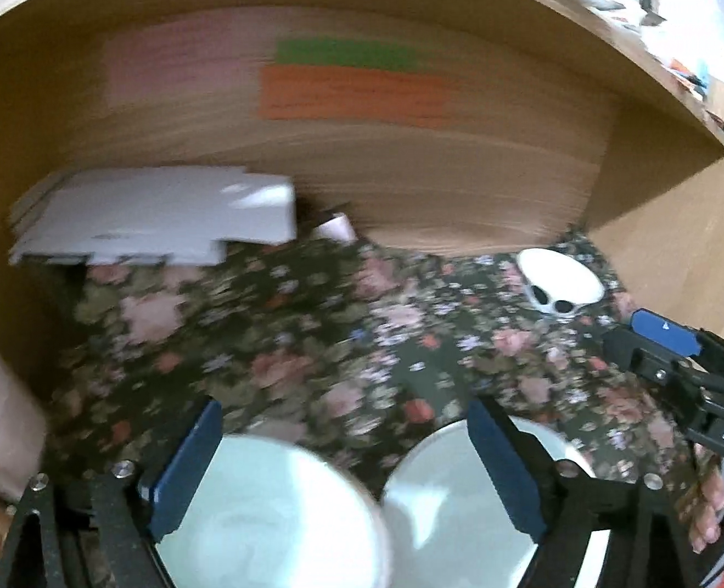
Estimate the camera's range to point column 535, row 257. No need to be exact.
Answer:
50 cm.
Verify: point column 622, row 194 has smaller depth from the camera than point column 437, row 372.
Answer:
Nope.
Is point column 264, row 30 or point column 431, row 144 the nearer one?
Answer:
Point column 264, row 30.
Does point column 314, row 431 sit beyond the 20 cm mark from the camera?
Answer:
Yep.
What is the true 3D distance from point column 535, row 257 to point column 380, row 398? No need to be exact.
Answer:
36 cm.
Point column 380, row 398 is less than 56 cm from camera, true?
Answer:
Yep.
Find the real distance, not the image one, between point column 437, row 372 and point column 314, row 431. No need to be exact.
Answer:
14 cm.
